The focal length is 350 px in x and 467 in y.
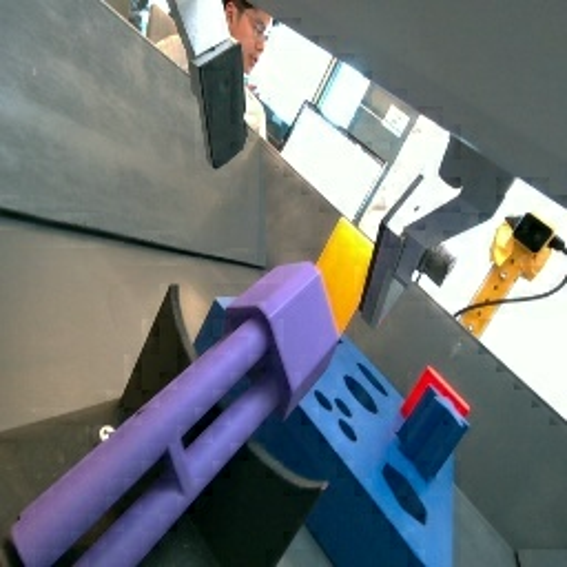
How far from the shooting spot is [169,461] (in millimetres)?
141

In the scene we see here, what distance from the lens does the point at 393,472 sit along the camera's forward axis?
0.941 ft

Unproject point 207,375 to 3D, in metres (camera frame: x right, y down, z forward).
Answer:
(-0.030, 0.030, 0.150)

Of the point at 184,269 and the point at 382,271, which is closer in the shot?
the point at 382,271

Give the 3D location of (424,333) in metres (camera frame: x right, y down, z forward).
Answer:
(0.232, 0.059, 0.543)

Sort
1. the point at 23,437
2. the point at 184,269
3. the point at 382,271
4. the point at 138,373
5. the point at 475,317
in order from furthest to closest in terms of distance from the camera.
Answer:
the point at 475,317 → the point at 184,269 → the point at 138,373 → the point at 23,437 → the point at 382,271

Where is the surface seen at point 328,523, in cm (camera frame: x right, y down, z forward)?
(3.7, 12.9, 24.6)

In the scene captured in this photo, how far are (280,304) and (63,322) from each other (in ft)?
0.553

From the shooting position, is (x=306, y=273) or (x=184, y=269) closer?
(x=306, y=273)

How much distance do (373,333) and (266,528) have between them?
431 mm

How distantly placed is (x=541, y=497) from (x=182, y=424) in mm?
535

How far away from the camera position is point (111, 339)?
0.859 feet

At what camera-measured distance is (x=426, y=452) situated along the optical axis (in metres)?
0.310

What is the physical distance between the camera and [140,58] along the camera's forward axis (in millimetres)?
429

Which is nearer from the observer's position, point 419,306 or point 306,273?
point 306,273

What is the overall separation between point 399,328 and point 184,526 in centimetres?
44.8

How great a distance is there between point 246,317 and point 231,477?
63 mm

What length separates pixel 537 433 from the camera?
0.472 m

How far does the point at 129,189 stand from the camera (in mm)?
388

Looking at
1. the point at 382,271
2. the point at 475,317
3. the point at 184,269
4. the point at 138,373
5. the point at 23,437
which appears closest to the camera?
the point at 382,271

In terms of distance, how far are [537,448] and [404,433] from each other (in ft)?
0.908

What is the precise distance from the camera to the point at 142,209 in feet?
1.317

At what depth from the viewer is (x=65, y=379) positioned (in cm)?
21.1
